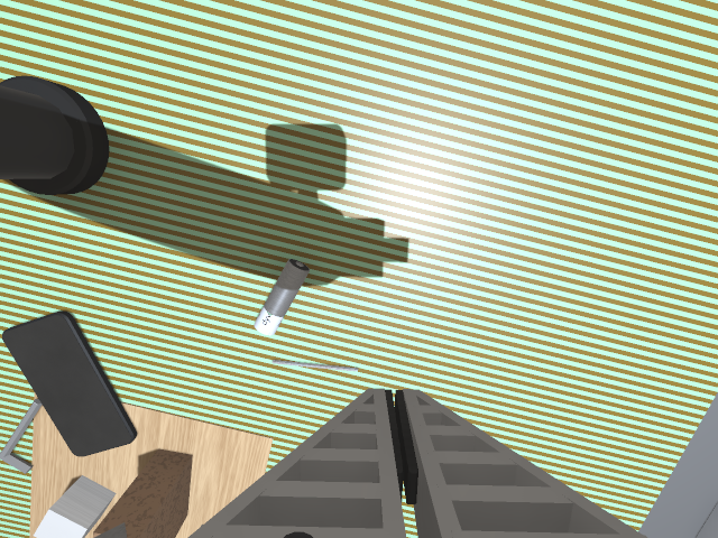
### What's the z-distance of the box at x=154, y=499 from the camera?
1) 16.5 cm
2) 8.5 cm
3) 31.8 cm
4) 4.4 cm
3

### With the phone at x=70, y=383 as zero, what's the depth of the point at x=681, y=480?
1) 15.8 cm
2) 29.3 cm
3) 54.3 cm
4) 100.6 cm
4

### The point at x=226, y=451 or the battery at x=282, y=297: which one is farther away from the camera?
1) the point at x=226, y=451
2) the battery at x=282, y=297
1

### I want to know how far the block at x=75, y=510 is from the phone at x=70, y=383.
1) 2.5 cm
2) 13.0 cm
3) 7.5 cm
4) 4.3 cm
2

